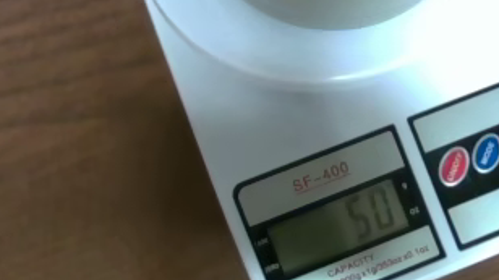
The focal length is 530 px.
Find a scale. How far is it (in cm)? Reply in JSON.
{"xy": [404, 143], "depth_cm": 20.6}
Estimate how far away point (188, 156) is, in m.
0.22
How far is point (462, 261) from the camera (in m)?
0.21
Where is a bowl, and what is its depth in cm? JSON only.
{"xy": [331, 8], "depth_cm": 17.1}
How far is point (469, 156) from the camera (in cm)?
20.8
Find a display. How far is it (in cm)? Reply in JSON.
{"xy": [360, 217], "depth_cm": 20.4}
